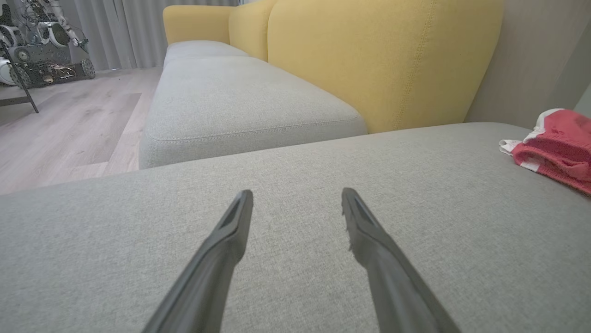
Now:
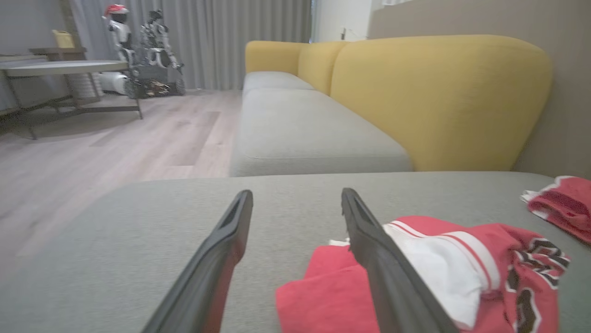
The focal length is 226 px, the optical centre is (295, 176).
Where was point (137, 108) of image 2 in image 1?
[29, 99]
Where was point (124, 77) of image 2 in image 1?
[8, 63]
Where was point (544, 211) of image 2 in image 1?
[533, 162]
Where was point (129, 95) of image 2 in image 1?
[20, 85]
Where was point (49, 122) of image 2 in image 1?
out of view
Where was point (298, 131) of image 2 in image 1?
[228, 99]
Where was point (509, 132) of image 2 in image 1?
[464, 79]
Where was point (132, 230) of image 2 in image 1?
out of view
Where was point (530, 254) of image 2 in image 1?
out of view
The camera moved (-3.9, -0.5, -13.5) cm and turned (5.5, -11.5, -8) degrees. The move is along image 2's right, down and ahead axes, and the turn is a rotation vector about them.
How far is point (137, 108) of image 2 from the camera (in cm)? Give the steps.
In image 1: (29, 99)
Lens distortion: too large to triangulate
Depth ≈ 191.8 cm
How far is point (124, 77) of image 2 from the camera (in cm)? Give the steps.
In image 1: (8, 63)
Lens distortion: too large to triangulate
Depth ≈ 267.5 cm
